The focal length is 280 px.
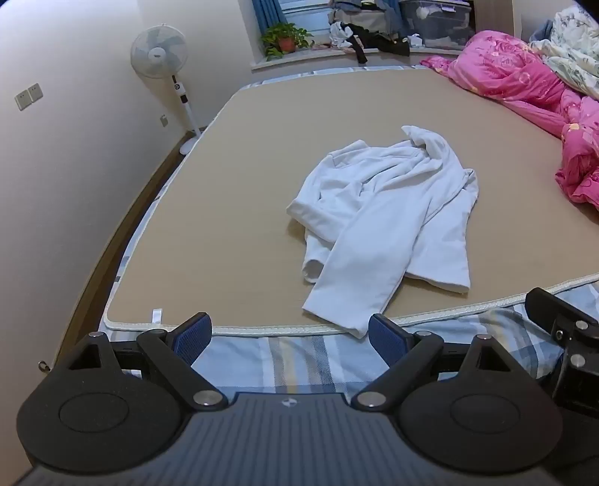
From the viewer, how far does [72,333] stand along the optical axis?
3.488 ft

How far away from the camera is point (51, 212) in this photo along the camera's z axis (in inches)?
38.68

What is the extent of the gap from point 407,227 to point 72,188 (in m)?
1.520

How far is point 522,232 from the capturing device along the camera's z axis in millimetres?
405

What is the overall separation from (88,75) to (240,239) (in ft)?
5.018

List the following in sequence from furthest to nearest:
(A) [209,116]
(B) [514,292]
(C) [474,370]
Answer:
(A) [209,116] > (B) [514,292] > (C) [474,370]

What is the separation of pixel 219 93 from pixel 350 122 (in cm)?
154.3

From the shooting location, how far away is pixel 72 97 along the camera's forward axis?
3.223 feet

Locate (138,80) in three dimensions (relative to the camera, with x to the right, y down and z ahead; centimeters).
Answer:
(-105.0, -118.1, 145.7)

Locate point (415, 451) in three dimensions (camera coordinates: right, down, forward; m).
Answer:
(0.025, 0.041, 0.042)

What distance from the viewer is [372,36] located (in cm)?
155.9

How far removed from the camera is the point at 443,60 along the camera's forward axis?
115.3 cm

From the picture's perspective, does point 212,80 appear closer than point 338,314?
No

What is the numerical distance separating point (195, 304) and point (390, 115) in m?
0.821

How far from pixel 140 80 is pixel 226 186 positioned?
157.1 cm

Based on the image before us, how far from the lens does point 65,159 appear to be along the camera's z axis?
3.405ft

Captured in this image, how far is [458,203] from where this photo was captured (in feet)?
1.491

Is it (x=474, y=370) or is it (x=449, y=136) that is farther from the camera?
(x=449, y=136)

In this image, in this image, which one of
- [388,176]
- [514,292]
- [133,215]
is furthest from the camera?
[133,215]

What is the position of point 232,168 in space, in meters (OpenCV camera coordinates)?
(-0.161, -0.231, 0.741)

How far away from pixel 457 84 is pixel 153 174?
196.4 centimetres

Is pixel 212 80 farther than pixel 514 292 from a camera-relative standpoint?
Yes

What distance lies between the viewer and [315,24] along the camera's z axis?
1.897 meters
